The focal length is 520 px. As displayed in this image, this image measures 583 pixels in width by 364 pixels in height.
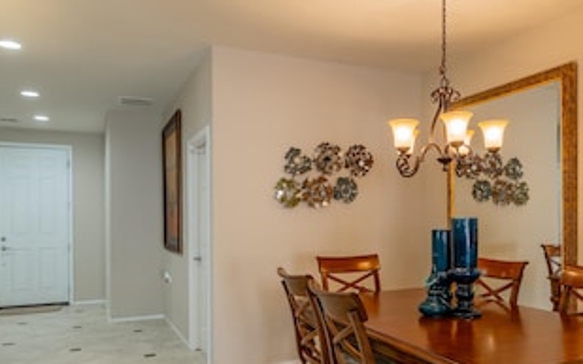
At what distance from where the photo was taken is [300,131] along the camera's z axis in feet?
14.7

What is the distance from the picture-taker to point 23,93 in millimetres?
5999

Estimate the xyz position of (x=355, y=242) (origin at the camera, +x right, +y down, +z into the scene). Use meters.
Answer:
(0.59, 0.55, 4.58)

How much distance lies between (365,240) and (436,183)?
0.84 metres

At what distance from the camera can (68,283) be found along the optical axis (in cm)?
799

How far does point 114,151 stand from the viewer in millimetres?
6853

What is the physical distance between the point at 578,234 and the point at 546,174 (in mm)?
497

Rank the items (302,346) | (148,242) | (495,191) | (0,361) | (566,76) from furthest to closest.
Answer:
(148,242), (0,361), (495,191), (566,76), (302,346)

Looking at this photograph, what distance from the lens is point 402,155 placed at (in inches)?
119

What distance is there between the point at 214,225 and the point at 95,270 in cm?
465

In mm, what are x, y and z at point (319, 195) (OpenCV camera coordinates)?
(261, 129, 4459)

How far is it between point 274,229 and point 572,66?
2474 mm

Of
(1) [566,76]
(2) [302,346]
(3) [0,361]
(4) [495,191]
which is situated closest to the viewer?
(2) [302,346]

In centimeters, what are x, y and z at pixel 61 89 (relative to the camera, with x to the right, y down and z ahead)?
(-228, -89, 579)

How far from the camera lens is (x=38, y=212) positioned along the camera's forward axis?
799 centimetres

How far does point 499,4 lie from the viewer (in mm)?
3336

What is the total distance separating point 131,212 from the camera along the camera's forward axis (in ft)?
22.6

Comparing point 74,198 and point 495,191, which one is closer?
point 495,191

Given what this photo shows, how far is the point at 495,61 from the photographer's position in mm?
4026

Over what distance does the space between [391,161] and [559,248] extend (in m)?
1.80

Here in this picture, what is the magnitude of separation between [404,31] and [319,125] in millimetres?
1086

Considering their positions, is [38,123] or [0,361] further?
[38,123]

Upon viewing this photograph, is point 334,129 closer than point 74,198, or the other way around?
point 334,129
